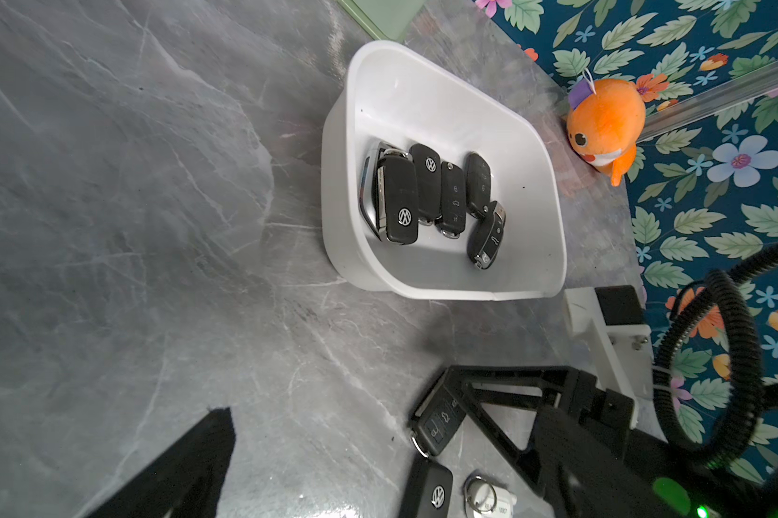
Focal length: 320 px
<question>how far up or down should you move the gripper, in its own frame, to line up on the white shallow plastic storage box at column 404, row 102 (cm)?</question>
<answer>6.8 centimetres up</answer>
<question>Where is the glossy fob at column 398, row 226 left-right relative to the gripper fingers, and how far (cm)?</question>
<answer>0.5 centimetres right</answer>
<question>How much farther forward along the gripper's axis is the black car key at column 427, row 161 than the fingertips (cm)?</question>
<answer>about 22.1 centimetres</answer>
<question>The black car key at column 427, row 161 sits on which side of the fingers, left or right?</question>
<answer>right</answer>
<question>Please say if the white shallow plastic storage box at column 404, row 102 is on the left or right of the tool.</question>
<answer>right</answer>
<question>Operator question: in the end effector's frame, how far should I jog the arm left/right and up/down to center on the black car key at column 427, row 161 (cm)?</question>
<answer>3.1 centimetres right / 2.3 centimetres up</answer>
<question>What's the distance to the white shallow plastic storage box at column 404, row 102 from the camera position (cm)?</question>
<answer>about 26.1 centimetres</answer>
